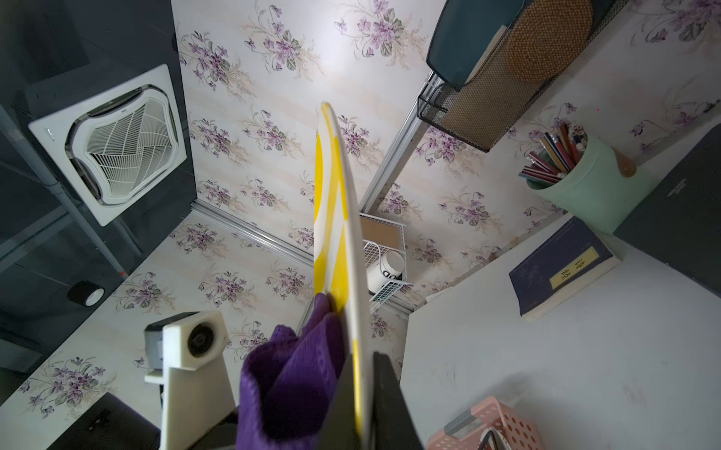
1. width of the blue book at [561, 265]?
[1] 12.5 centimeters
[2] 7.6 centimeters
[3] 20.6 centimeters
1
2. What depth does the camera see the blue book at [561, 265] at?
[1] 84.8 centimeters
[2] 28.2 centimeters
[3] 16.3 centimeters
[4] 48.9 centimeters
4
